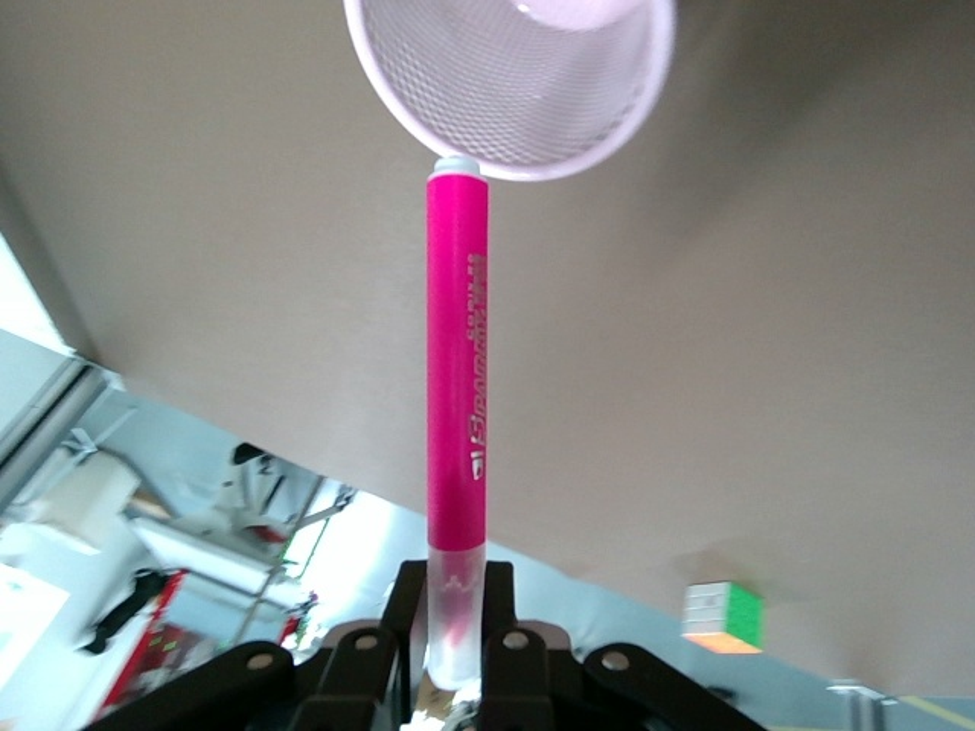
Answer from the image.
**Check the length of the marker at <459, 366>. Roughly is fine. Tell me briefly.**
12 cm or so.

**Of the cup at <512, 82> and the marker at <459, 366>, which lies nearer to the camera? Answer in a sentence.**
The marker is closer to the camera.

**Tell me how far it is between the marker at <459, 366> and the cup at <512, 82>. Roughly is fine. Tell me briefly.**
Somewhere around 12 cm.

